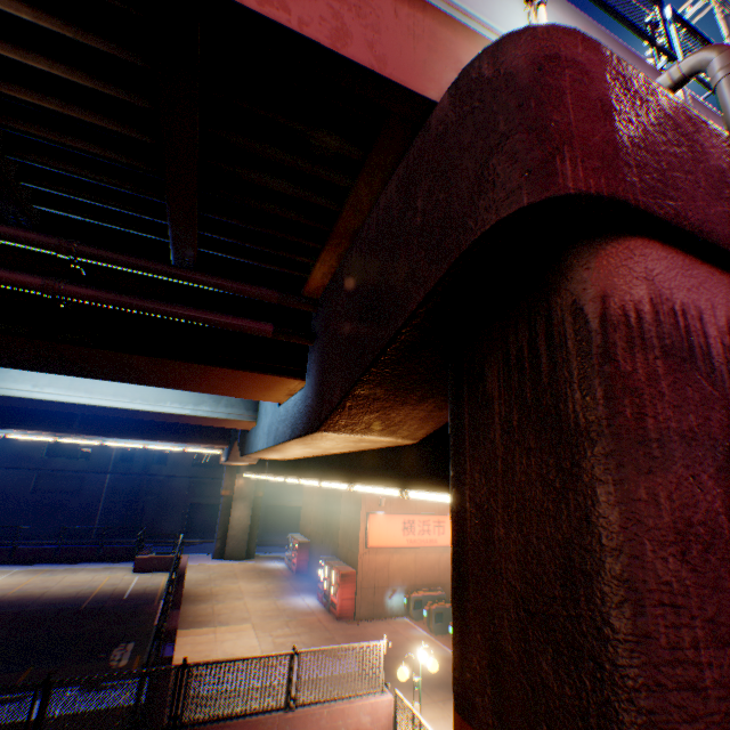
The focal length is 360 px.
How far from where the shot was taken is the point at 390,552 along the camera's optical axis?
18.6 m

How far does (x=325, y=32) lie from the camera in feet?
8.46

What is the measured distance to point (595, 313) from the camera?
6.51ft

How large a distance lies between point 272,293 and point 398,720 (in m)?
12.1

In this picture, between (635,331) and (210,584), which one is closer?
(635,331)

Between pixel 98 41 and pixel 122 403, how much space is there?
8186 millimetres

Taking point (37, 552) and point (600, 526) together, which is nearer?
point (600, 526)

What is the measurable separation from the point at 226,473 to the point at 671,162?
3121 cm

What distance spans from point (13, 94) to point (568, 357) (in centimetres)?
492

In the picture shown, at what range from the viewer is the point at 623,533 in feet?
5.46

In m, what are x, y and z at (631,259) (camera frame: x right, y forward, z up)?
(1.51, 2.07, 0.60)

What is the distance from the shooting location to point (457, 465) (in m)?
2.72

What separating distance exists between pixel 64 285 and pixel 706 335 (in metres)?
5.89

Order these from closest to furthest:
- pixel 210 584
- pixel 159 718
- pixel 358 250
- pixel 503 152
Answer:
pixel 503 152 < pixel 358 250 < pixel 159 718 < pixel 210 584

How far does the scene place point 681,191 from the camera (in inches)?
89.7

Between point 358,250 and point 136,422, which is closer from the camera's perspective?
point 358,250

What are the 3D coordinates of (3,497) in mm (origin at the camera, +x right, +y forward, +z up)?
(-31109, 31453, -11451)

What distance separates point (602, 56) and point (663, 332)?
1828mm

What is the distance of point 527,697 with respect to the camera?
6.21 ft

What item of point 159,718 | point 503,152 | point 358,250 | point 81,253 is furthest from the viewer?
point 159,718

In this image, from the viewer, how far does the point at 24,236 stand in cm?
420

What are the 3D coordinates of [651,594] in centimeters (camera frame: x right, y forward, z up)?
(123, 157, -99)

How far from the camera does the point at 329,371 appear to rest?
436 cm
